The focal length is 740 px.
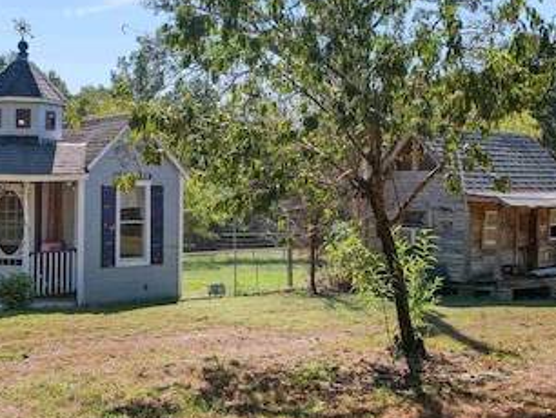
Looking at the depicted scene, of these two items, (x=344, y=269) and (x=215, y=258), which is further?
(x=215, y=258)

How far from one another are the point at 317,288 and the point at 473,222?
4.46 m

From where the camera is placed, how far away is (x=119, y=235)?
15.8m

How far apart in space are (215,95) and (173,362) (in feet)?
11.4

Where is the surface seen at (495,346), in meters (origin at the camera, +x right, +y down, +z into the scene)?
(3.12, 1.99, 11.28)

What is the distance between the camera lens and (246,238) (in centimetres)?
3659

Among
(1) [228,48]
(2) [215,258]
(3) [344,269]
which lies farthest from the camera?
(2) [215,258]

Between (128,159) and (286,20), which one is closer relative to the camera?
(286,20)

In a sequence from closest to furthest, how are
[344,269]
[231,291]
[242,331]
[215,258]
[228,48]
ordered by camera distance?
[228,48] < [344,269] < [242,331] < [231,291] < [215,258]

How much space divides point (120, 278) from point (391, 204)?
818 centimetres

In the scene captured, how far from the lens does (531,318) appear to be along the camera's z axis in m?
14.5

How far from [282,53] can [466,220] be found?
1243 centimetres

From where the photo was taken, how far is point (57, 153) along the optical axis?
15.8 metres

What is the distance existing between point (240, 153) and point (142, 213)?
8.35m

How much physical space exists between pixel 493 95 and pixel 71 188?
10943mm

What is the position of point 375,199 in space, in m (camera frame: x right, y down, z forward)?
(1.12, -0.12, 8.83)

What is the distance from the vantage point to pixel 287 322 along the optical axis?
43.5ft

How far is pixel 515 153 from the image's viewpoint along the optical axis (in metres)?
22.5

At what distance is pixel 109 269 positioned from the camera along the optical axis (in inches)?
615

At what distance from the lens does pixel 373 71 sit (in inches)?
286

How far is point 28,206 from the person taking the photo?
15360 mm

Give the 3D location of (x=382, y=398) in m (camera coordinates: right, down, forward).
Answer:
(1.07, 1.98, 8.00)

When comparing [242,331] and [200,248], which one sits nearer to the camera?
[242,331]
